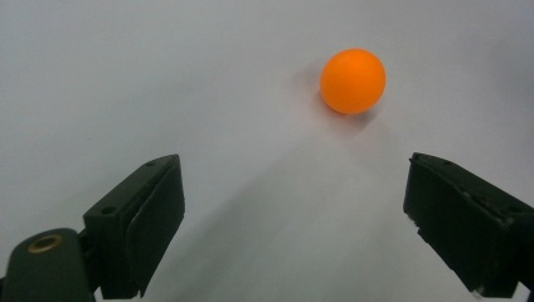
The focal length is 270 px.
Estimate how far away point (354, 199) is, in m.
0.16
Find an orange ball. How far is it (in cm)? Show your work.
Pixel: (353, 76)
Edges: (320, 81), (384, 81)
Size in pixels = 384 - 320 = 64 px
Actual size ≈ 3.7 cm
Depth = focal length · actual size / size in pixels = 270 · 3.7 / 64 = 15.6 cm
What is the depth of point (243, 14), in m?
0.22
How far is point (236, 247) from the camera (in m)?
0.13
